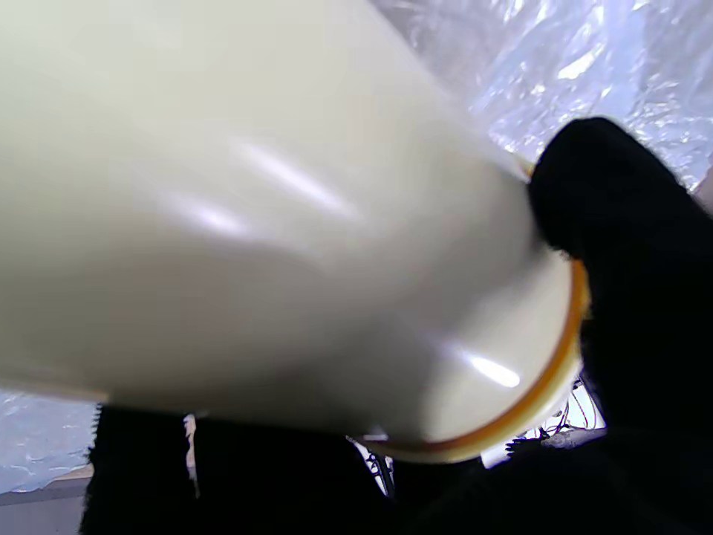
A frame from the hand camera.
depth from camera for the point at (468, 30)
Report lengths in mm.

111 mm

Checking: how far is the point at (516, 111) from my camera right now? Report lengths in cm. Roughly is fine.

14 cm

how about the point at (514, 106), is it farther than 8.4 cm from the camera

Yes

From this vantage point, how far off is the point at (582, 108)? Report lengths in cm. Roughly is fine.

15 cm

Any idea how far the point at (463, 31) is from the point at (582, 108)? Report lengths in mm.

69 mm

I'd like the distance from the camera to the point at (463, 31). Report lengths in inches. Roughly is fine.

4 in

